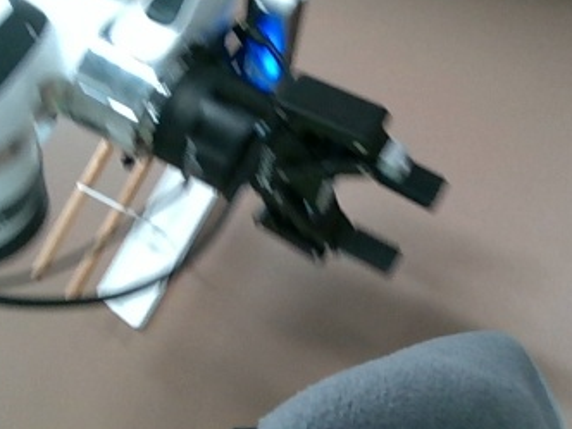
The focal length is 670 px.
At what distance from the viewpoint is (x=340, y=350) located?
2.144 feet

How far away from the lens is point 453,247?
24.67 inches

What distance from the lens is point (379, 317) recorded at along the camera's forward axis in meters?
0.642

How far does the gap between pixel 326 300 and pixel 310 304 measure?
0.064 ft

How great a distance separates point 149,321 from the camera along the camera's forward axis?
82.6 centimetres

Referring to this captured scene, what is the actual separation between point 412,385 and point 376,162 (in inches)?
10.54

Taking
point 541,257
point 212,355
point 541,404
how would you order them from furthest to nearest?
point 212,355 > point 541,257 > point 541,404

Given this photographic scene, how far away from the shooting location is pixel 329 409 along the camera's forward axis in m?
0.157

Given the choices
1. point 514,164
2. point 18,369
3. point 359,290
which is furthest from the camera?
point 18,369

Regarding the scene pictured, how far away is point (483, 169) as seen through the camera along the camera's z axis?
643 mm

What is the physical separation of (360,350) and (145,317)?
0.307 m

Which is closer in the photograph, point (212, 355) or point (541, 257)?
point (541, 257)

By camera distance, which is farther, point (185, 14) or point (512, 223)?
point (512, 223)

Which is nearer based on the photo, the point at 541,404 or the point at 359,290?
the point at 541,404

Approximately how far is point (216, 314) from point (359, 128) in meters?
0.418

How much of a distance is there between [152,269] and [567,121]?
51.4 centimetres

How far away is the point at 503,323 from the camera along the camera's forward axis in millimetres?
570

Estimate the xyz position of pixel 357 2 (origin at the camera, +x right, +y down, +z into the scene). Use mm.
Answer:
(90, -266, 839)

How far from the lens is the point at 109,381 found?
0.824 meters

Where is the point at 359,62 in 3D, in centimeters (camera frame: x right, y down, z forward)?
(8.8, -18.0, 79.6)

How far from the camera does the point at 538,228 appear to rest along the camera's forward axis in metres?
0.587

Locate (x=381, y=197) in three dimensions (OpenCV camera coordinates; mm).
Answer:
(101, -18, 698)
